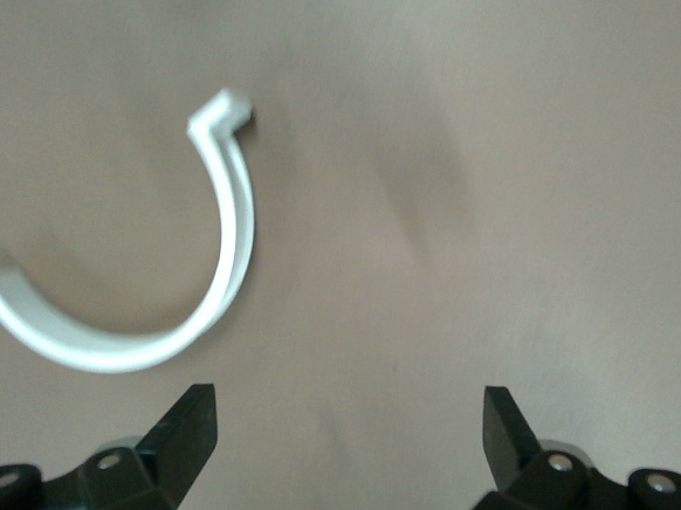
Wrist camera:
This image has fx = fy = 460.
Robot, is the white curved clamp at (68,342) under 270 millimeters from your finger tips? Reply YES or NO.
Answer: YES
